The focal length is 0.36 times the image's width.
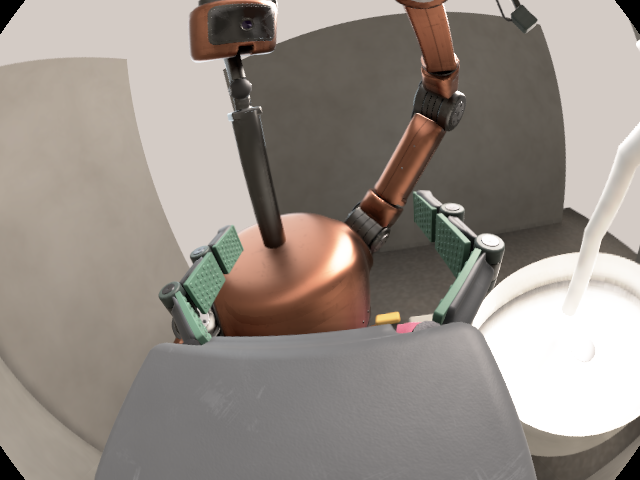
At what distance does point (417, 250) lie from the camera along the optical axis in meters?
2.333

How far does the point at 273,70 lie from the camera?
1.859 m

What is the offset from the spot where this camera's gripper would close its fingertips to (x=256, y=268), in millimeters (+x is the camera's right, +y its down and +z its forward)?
(-127, 70, 269)

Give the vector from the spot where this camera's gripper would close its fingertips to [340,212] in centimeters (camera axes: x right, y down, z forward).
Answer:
(21.6, -27.9, 225.0)

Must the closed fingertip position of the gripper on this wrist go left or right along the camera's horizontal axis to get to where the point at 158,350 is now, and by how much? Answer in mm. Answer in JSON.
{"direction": "left", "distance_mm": 48}

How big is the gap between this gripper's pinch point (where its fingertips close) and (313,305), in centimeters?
24.9

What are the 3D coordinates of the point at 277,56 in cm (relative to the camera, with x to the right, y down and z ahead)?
(-43.2, -186.7, 178.1)

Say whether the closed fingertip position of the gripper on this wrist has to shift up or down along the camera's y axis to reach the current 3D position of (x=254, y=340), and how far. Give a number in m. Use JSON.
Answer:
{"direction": "down", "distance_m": 0.041}

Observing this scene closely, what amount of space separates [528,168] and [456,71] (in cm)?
251.7

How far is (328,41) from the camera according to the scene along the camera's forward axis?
163.3 cm

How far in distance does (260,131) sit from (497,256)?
0.387 metres

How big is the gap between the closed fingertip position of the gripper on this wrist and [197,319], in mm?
110

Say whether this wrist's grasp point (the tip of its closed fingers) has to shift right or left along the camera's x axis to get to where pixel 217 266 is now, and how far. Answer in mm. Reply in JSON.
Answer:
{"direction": "left", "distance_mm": 71}

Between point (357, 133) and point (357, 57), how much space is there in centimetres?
78.7

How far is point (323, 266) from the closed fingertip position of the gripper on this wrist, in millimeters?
264

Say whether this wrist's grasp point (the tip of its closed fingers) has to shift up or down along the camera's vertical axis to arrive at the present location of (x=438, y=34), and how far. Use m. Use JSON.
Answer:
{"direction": "up", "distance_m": 0.308}

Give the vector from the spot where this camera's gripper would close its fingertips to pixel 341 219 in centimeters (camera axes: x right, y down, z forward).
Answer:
(23.0, -20.7, 228.3)

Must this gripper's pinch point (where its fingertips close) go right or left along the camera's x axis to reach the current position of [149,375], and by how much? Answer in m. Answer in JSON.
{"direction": "left", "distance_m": 0.047}

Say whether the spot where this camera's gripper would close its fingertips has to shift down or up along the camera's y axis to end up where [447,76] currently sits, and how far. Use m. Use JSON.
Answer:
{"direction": "up", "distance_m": 0.291}

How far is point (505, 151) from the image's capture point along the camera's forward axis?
1709mm
